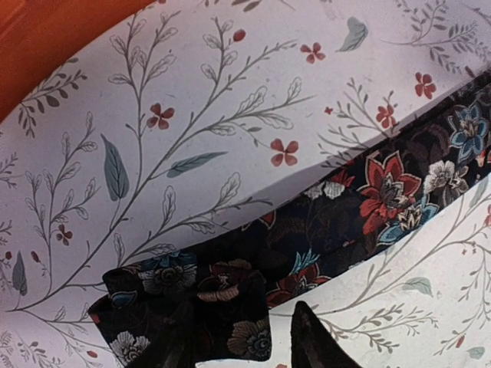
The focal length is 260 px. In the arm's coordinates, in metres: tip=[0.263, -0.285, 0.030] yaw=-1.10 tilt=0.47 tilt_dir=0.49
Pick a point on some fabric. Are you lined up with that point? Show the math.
Fabric: at (369, 203)
Where the gripper would land: (243, 312)
Error right in the image: about 0.055 m
Error up in the image: about 0.042 m
Image right, in the arm's axes = (cos(yaw), sin(yaw)) = (cos(-1.10), sin(-1.10)) = (0.454, -0.891)
Image up, in the arm's axes = (-sin(yaw), cos(yaw)) = (0.891, 0.454)
Move = error right * image right + error up * image up = 0.055 * (0.454, -0.891) + 0.042 * (0.891, 0.454) = (0.062, -0.030) m
Goal = tip + move = (0.263, -0.285) + (0.062, -0.030) = (0.325, -0.315) m
Distance to move = sqrt(0.062^2 + (-0.030)^2) = 0.069 m
Lined up (within 0.02 m)? 0.069 >= 0.02, so no
